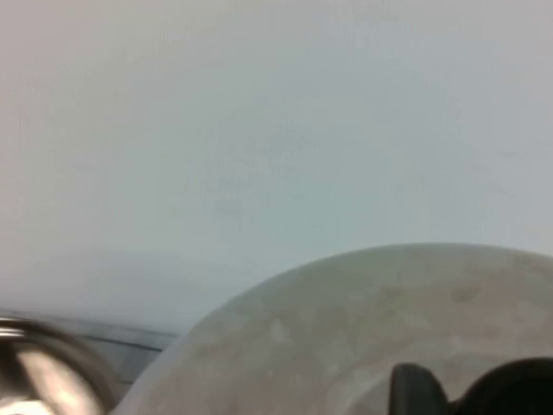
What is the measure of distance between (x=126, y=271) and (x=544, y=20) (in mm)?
366

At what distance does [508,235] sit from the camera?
44.3cm

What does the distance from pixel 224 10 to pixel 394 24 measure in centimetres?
10.2

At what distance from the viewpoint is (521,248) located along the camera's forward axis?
1.465 ft

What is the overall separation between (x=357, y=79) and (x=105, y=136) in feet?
0.62

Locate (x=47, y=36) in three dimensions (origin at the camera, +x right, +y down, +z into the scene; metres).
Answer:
(-0.150, -0.111, 0.428)

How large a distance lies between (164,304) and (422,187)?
0.25 metres

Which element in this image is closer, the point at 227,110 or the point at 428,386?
the point at 428,386

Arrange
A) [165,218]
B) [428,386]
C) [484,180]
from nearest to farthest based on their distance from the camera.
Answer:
[428,386], [484,180], [165,218]

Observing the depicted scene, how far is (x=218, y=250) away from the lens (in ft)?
1.68

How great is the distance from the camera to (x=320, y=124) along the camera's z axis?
0.43 m

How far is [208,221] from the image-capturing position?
49.7 centimetres

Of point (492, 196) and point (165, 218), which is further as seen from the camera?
point (165, 218)

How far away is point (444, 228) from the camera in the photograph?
452mm

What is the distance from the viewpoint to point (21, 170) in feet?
1.66

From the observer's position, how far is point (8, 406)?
0.44 m

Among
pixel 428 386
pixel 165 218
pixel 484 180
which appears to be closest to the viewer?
pixel 428 386

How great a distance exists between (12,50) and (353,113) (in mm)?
232

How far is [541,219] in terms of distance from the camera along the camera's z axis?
0.43 m

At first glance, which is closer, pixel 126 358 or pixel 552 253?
pixel 552 253

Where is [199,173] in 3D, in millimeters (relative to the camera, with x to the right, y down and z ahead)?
(-57, -25, 471)

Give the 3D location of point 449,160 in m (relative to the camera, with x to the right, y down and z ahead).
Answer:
(0.113, -0.030, 0.421)

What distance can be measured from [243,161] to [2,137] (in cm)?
18.6
